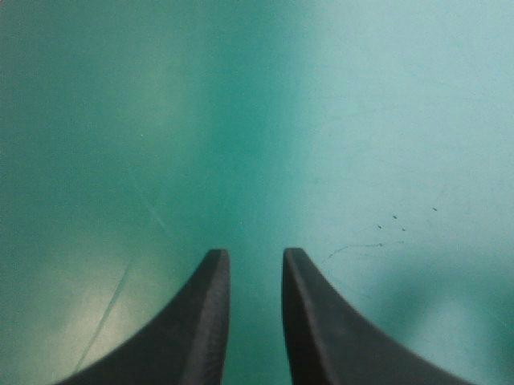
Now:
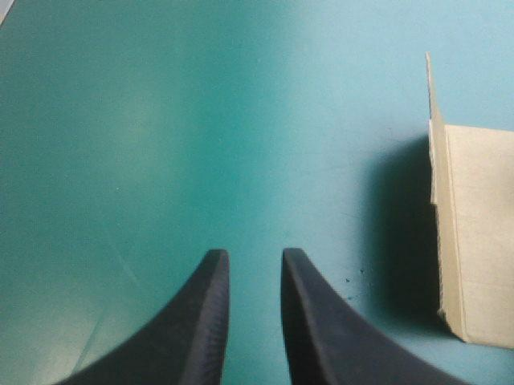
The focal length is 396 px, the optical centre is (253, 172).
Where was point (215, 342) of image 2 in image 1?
on the gripper
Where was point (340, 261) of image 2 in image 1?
[372, 208]
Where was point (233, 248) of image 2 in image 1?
[260, 194]
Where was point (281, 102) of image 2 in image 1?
[310, 42]
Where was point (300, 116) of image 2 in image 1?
[331, 57]
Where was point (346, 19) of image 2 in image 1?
out of view
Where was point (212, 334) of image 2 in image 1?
on the gripper
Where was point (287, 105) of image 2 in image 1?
[317, 45]
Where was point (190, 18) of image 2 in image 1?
out of view
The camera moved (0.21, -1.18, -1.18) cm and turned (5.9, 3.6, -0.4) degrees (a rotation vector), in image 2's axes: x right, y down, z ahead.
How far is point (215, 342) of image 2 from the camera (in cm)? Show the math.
Match in image 1: it moves with the camera, so can't triangulate
Depth by eye ≈ 8.8 cm
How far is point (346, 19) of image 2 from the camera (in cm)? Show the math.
Match in image 1: out of view, so can't triangulate
Depth by eye ≈ 43.9 cm
